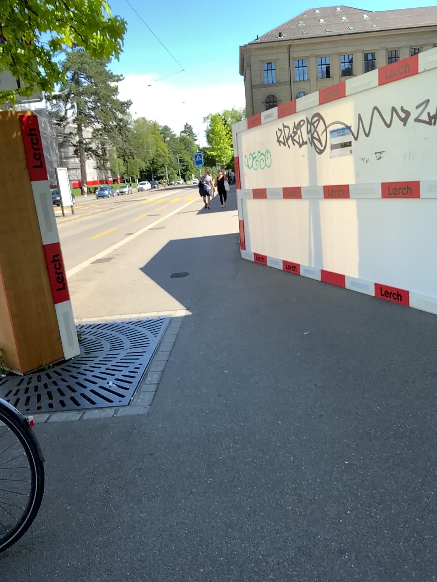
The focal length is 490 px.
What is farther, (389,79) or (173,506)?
(389,79)

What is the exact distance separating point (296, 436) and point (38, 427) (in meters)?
1.55

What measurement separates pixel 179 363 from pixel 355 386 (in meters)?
1.34

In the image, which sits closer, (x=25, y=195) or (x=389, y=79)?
(x=25, y=195)

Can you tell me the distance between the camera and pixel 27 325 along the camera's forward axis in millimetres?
3941

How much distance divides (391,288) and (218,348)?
1857 mm

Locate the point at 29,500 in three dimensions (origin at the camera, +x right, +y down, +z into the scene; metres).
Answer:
(-0.80, 0.90, 2.07)

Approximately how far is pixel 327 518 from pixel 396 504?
0.94ft

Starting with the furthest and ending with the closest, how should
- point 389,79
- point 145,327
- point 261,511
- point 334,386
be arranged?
point 145,327
point 389,79
point 334,386
point 261,511

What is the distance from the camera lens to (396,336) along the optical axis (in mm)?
3781

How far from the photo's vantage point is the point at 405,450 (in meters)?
2.32

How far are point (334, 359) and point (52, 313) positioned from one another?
7.66 feet

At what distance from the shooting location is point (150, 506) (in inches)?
83.7

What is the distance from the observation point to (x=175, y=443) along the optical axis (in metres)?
2.60

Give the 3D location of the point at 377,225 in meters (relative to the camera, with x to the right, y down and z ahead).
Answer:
(1.54, -0.62, 4.73)

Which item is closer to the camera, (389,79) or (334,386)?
(334,386)

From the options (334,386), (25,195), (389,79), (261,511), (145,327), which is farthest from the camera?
(145,327)

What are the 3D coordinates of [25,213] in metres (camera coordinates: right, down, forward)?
(-1.51, -0.59, 3.78)

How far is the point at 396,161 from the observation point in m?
4.28

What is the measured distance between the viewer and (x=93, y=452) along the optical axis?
103 inches

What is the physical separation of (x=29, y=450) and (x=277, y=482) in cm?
107

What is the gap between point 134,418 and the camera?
9.59 feet

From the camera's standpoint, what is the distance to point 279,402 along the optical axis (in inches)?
115
